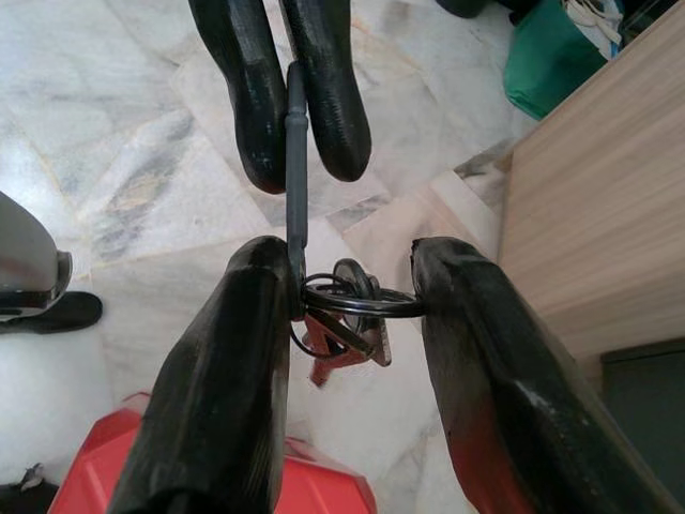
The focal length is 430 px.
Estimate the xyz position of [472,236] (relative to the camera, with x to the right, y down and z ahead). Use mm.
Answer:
(349, -41, 1133)

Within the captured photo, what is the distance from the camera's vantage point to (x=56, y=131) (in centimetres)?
87.5

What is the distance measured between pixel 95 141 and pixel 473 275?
3.297 ft

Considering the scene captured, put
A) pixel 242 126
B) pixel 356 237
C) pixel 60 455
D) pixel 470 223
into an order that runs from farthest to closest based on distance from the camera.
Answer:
pixel 470 223, pixel 356 237, pixel 60 455, pixel 242 126

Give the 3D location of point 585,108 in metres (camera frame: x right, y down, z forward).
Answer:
(0.553, -0.321, 0.959)

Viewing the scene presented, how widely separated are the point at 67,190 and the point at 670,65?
1.160 m

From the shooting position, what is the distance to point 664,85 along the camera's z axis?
777 millimetres

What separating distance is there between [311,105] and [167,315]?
0.778 meters

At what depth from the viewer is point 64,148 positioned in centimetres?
86.7

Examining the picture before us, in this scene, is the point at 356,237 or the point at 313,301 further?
the point at 356,237

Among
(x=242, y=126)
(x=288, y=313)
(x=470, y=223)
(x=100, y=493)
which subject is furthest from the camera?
(x=470, y=223)

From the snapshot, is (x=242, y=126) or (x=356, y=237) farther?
(x=356, y=237)

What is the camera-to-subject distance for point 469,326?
0.221ft

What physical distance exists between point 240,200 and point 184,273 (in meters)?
0.205

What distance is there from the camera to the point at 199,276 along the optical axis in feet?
2.803

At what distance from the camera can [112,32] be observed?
39.84 inches

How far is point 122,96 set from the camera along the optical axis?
0.955m

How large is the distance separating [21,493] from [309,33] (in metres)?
0.817

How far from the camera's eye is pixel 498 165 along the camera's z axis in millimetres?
1256

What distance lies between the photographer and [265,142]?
11.2 centimetres

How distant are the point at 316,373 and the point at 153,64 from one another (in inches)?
43.68

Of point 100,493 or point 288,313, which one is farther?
point 100,493

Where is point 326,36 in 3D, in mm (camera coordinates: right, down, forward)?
(-3, -55, 109)
